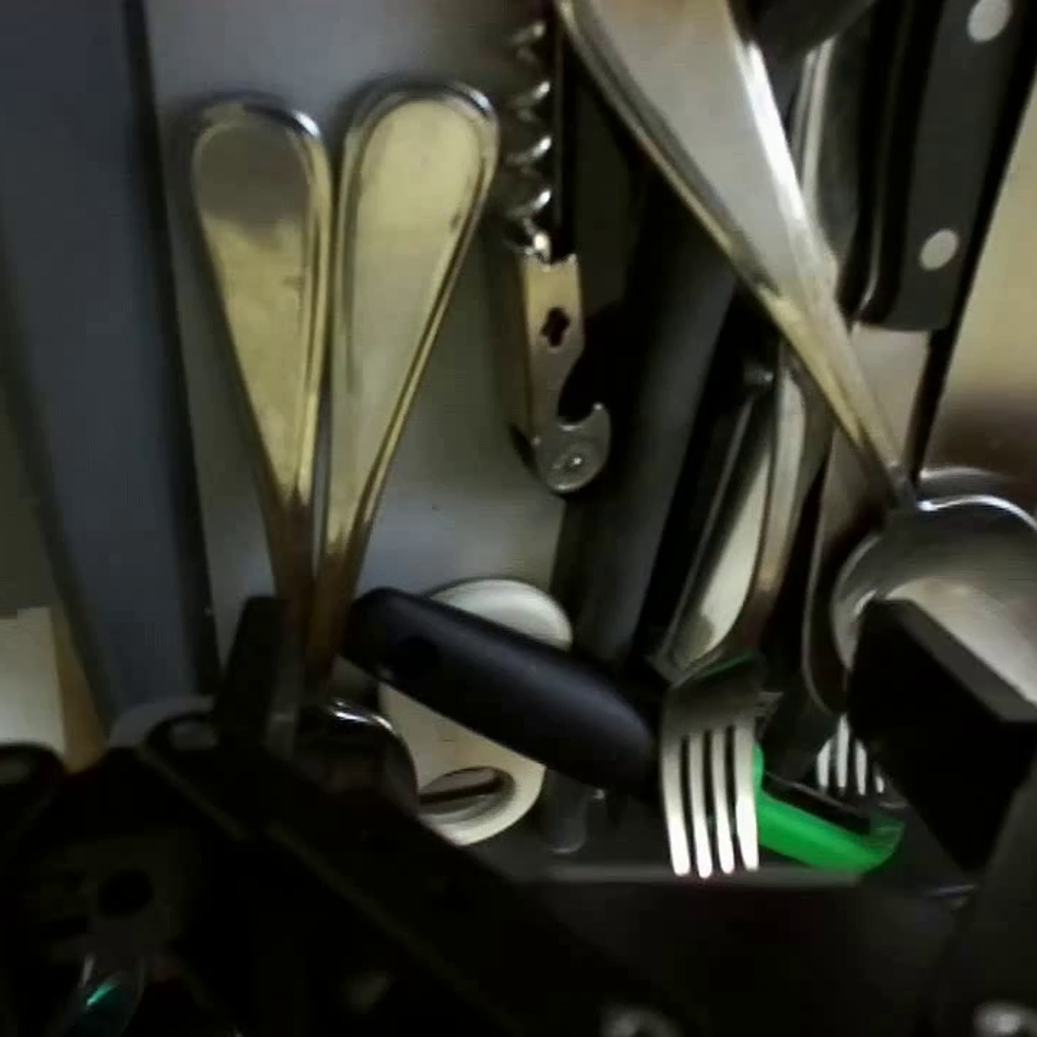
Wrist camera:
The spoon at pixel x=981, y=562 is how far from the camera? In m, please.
0.229 meters
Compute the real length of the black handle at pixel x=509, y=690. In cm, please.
7.9 centimeters
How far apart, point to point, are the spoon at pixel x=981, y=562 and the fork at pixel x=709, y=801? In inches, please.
3.2 inches
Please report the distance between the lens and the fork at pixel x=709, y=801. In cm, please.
25.5 centimeters
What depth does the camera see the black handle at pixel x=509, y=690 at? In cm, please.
23.4 centimeters
